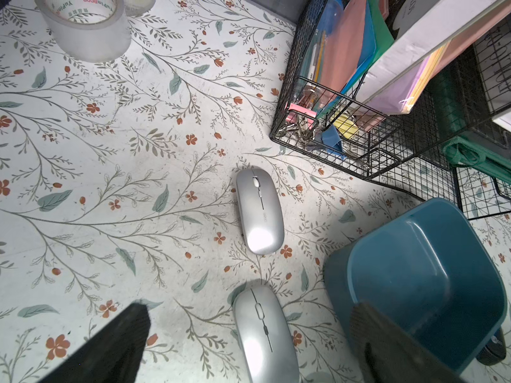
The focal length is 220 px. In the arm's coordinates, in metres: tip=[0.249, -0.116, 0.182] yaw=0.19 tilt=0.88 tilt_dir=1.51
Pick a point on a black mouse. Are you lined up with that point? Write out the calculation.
Black mouse: at (492, 354)
Where the gripper would land, going straight down: (202, 293)
Error right in the picture ~ 0.414 m
Error up in the picture ~ -0.079 m
Picture right, in the arm's axes = (cos(yaw), sin(yaw)) = (cos(0.19), sin(0.19)) = (0.982, 0.189)
Picture up, in the arm's axes = (-sin(yaw), cos(yaw)) = (-0.189, 0.982)
Move = error right * picture right + error up * picture up = 0.414 * (0.982, 0.189) + (-0.079) * (-0.189, 0.982) = (0.421, 0.001) m
Target = tip + move = (0.249, -0.116) + (0.421, 0.001) = (0.670, -0.115) m
Length of the move = sqrt(0.421**2 + 0.001**2) = 0.421 m
Lined up (within 0.02 m)? 0.421 >= 0.02, so no
